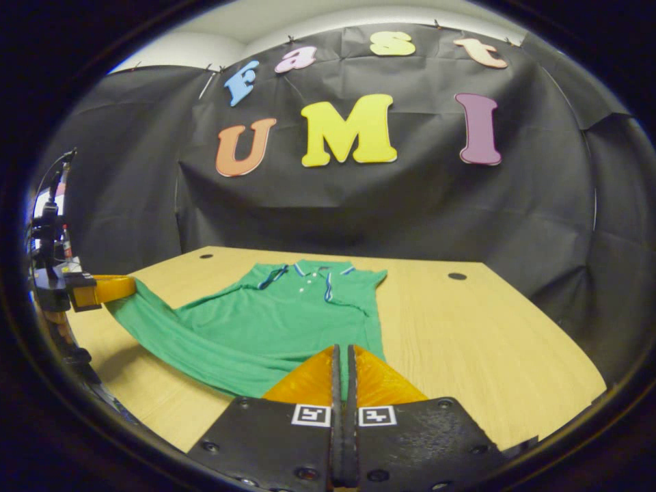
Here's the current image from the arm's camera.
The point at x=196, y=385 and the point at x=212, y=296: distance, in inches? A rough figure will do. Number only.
11
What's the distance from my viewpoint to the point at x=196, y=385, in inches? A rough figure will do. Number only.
7
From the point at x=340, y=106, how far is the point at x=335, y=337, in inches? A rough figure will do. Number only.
33
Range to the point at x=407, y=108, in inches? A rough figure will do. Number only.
22
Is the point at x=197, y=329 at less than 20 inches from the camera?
yes
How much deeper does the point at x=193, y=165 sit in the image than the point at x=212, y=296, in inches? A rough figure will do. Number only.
18
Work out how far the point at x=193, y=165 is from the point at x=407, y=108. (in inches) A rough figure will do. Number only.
39
